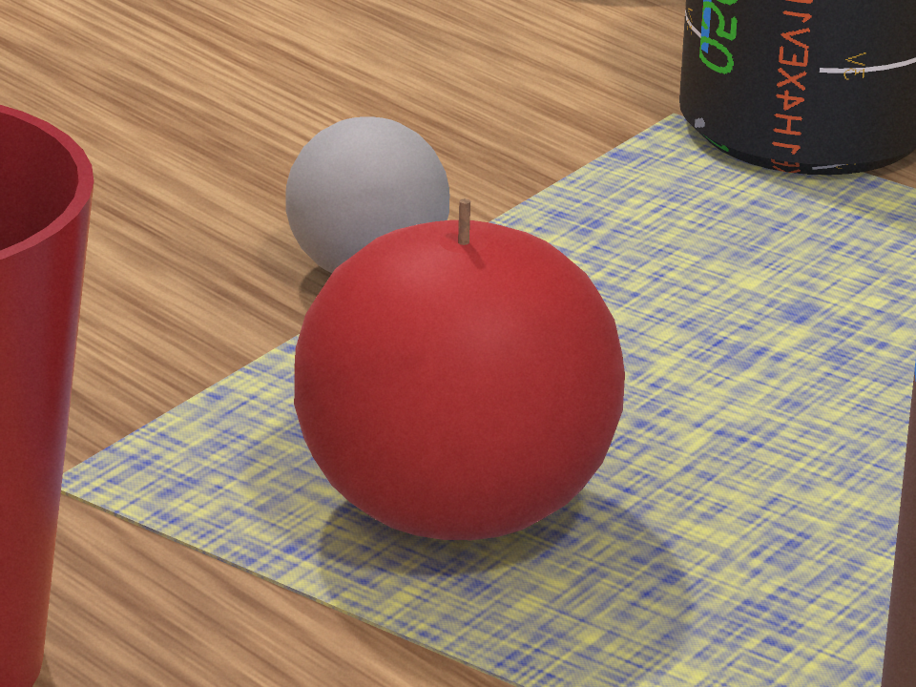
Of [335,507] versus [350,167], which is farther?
[350,167]

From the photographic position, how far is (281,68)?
100.8 centimetres

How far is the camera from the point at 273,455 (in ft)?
2.637

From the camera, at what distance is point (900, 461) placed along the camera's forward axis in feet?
2.658

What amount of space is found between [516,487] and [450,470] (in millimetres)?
16

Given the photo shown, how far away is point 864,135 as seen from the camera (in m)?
0.941

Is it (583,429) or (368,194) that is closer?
(583,429)

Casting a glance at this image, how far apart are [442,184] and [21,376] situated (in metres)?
0.229

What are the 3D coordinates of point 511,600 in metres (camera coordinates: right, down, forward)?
(0.012, 0.057, 0.750)

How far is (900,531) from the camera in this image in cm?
62.6

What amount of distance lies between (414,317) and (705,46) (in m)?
0.240

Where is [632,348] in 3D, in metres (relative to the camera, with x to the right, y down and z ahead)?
(0.044, 0.001, 0.856)

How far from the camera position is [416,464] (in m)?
0.736

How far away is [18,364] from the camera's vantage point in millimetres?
660

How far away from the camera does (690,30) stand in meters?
0.956

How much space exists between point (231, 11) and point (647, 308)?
227 mm

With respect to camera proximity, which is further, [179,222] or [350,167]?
[179,222]
